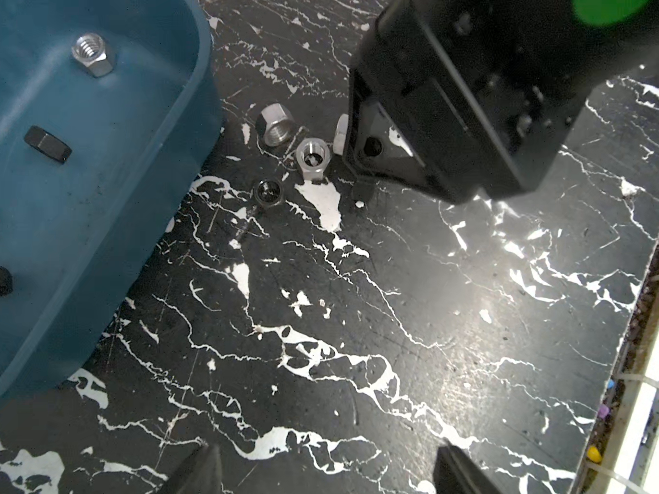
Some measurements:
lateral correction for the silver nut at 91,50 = 16.7cm to the left
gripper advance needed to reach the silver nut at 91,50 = 20.7cm
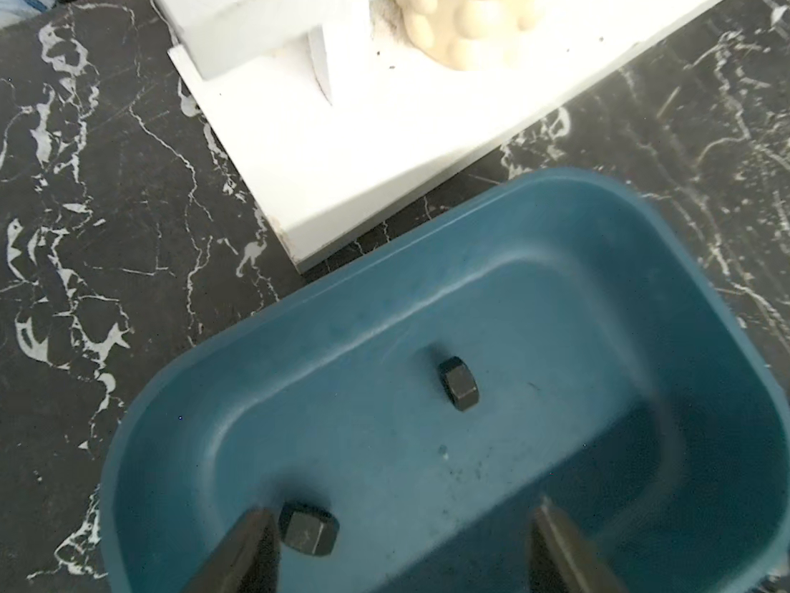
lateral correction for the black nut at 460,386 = 2.5cm to the right
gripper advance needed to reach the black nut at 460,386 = 11.4cm
